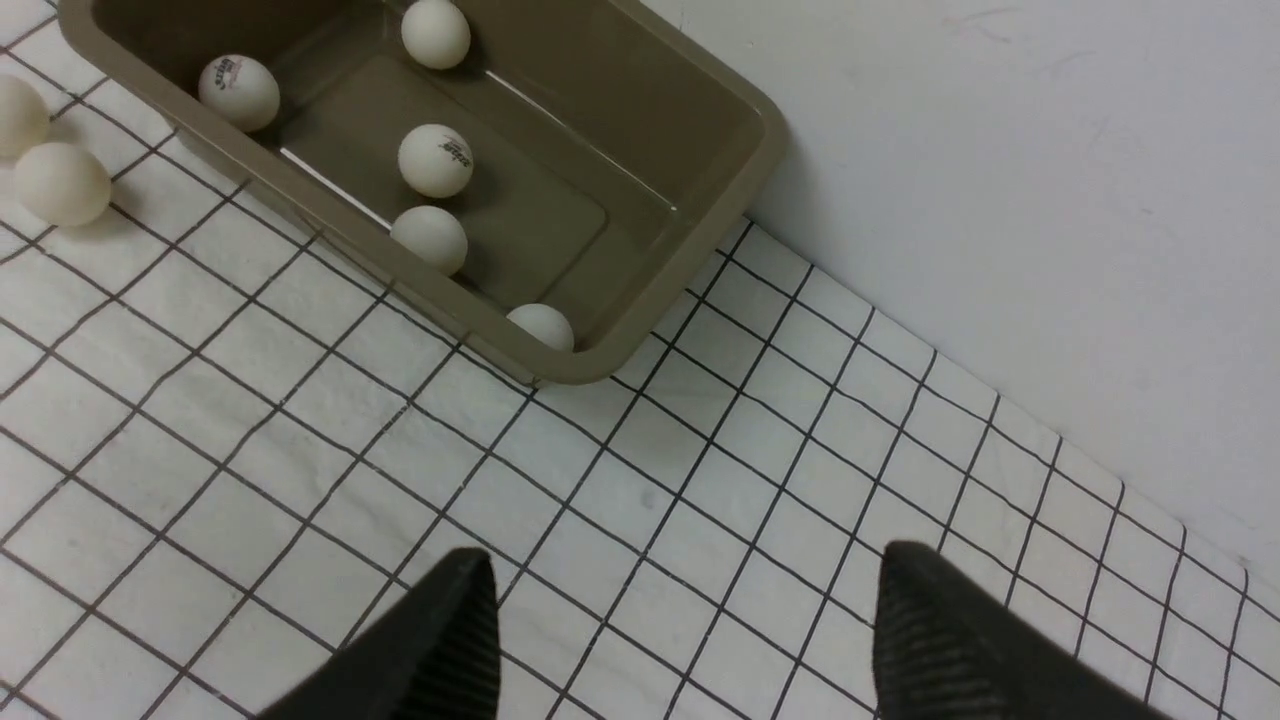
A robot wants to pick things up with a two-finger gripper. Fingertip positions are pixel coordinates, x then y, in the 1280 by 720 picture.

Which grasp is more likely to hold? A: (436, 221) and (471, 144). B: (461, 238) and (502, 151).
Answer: A

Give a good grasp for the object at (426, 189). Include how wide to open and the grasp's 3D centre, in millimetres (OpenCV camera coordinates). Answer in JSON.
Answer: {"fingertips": [[378, 163], [486, 185]], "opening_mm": 61, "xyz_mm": [-131, -117, 527]}

